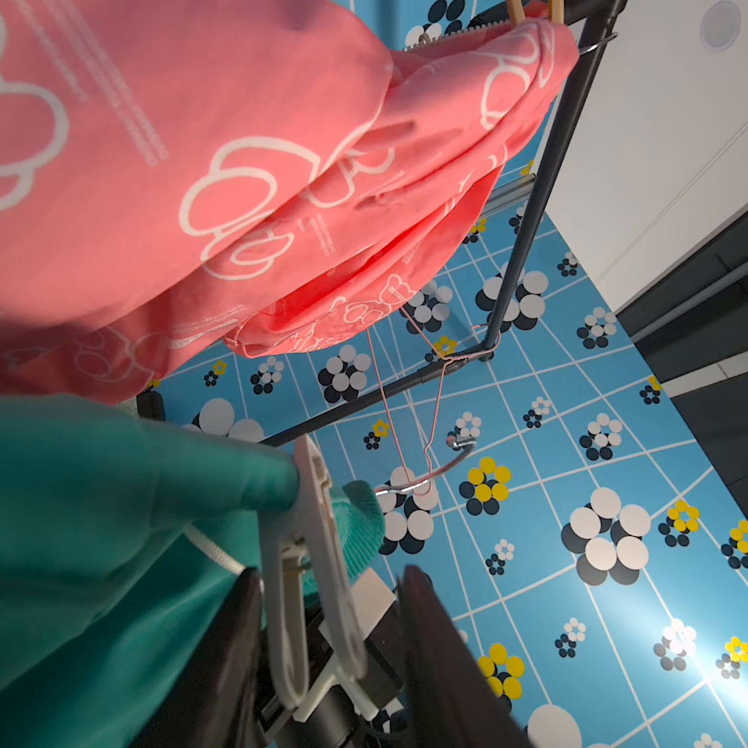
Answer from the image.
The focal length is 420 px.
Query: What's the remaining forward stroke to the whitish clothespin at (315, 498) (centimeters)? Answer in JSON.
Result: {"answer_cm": 1.8}
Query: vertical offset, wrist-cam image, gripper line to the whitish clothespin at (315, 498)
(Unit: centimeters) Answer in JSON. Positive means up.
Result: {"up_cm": 0.8}
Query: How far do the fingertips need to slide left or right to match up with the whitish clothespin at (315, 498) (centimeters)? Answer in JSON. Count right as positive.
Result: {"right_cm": -0.2}
